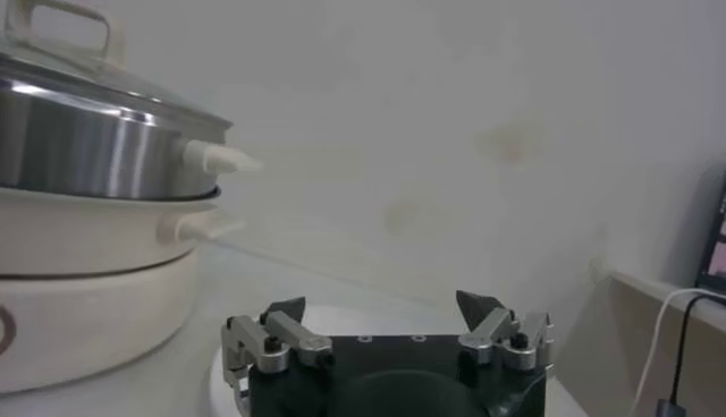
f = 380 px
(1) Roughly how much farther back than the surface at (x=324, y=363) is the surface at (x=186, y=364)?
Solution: 18.9 cm.
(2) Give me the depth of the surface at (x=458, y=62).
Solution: 63.3 cm.
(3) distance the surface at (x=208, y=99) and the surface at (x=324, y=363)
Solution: 64.0 cm.
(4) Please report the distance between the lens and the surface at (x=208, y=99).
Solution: 66.7 cm.
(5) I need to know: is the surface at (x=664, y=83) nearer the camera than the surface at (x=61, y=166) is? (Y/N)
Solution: N.
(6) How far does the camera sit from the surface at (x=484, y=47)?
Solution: 62.9 cm.
